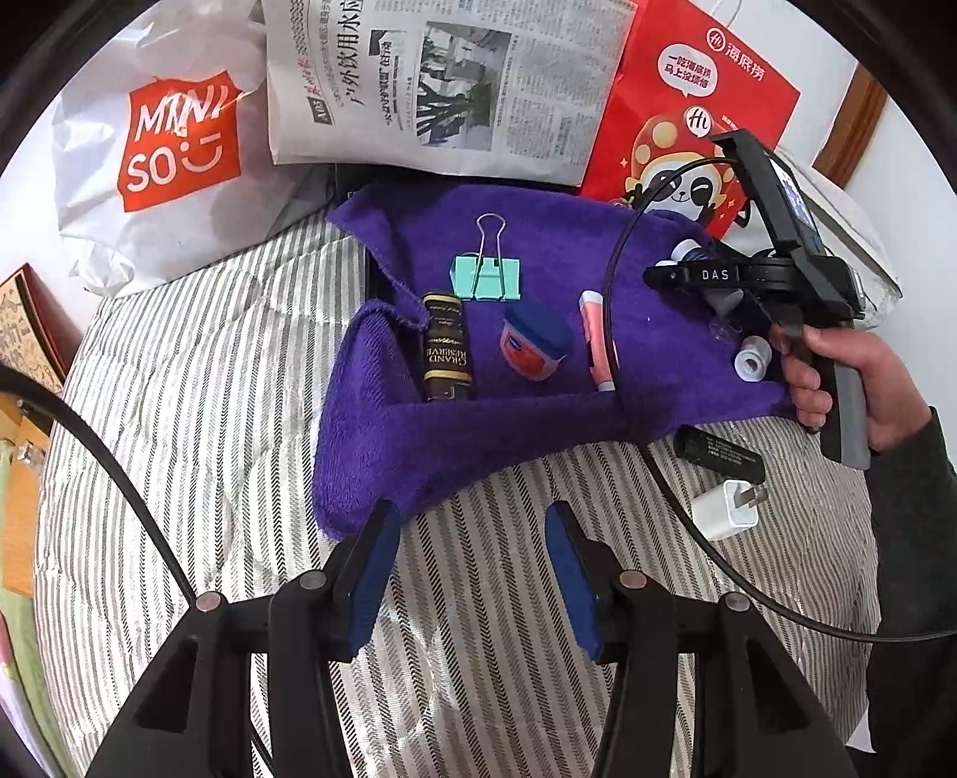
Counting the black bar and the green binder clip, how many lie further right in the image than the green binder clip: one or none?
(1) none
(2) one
2
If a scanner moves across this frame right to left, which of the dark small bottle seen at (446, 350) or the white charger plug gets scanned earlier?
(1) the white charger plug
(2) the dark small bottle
1
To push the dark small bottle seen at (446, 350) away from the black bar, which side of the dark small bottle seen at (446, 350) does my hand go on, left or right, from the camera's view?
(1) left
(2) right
2
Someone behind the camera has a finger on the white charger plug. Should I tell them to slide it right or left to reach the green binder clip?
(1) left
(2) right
1
